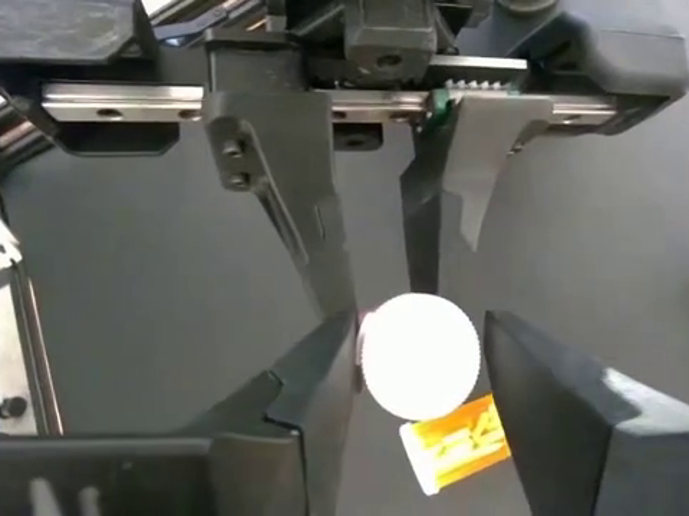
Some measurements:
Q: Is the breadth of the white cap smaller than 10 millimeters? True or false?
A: false
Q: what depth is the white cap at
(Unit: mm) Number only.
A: 91
